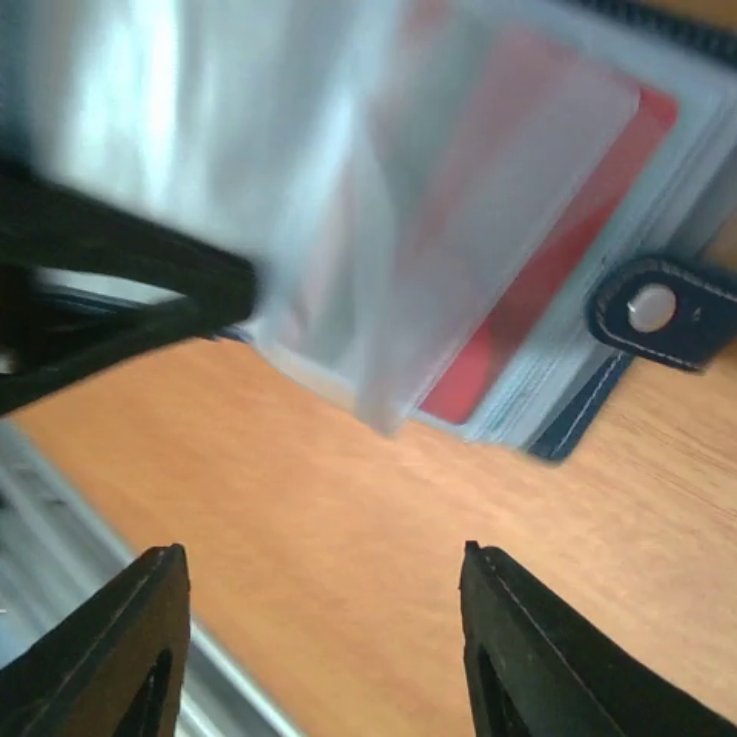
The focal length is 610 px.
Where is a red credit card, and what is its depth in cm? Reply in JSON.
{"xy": [481, 361], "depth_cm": 13.6}
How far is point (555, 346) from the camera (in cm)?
13.2
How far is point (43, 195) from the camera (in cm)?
12.3
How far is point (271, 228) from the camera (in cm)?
13.0
